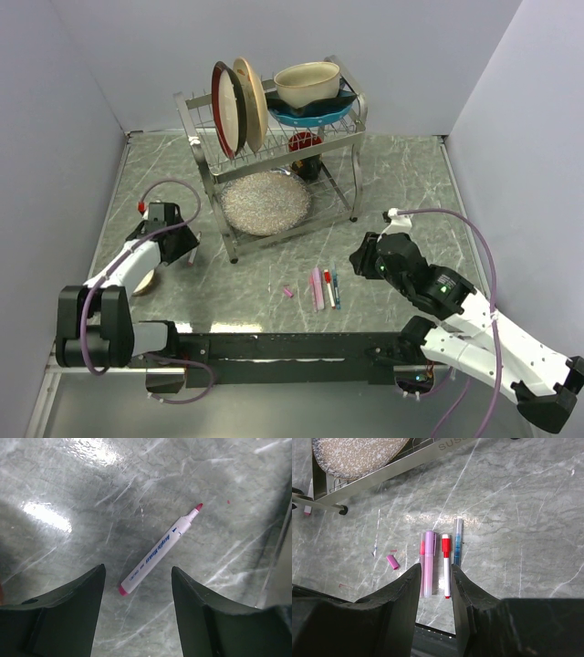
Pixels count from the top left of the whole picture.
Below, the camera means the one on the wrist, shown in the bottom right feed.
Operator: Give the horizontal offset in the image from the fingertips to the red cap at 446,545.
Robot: It comes to 1.3 centimetres to the right.
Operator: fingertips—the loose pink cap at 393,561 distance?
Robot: 22.5 centimetres.
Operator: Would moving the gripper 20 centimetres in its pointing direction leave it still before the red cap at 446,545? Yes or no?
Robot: No
